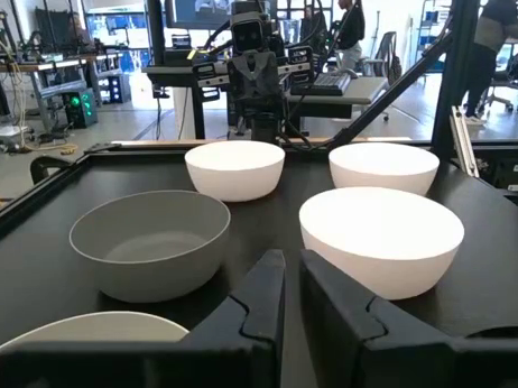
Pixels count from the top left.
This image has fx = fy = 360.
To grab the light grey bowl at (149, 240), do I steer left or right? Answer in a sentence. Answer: To reach the light grey bowl at (149, 240), the hand has to go left.
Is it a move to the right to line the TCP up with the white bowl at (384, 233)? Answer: Yes
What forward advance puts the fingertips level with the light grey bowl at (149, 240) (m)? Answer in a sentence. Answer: The forward offset of the light grey bowl at (149, 240) from the gripper's fingertips along the approach axis is 0.297 m.
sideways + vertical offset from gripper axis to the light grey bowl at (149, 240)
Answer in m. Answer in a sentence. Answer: In the gripper frame, pointing the fingers straight at the light grey bowl at (149, 240) calls for a shift of 0.142 m left and 0.133 m down.
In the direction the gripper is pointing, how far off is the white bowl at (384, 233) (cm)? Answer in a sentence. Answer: Measured along the approach axis, the fingertips are short of the white bowl at (384, 233) by 29.2 cm.
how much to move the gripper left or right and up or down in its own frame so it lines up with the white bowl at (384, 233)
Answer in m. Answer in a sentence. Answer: Aligning the claw with the white bowl at (384, 233) in the gripper frame takes 0.136 m right and 0.121 m down.
